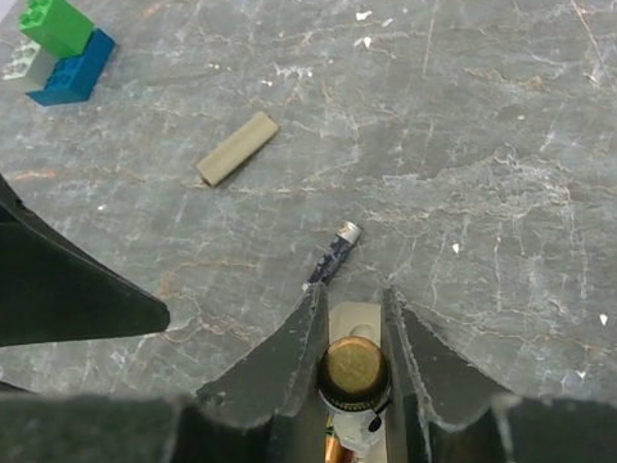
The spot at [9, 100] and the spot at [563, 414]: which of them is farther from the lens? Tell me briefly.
The spot at [9, 100], it's more distant.

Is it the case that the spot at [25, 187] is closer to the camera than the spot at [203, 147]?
No.

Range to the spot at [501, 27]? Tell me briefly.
It's roughly 29.9cm from the lens.

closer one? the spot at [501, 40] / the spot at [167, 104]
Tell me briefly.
The spot at [501, 40], by the look of it.

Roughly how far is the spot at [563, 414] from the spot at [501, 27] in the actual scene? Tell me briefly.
It comes to 30.9cm.

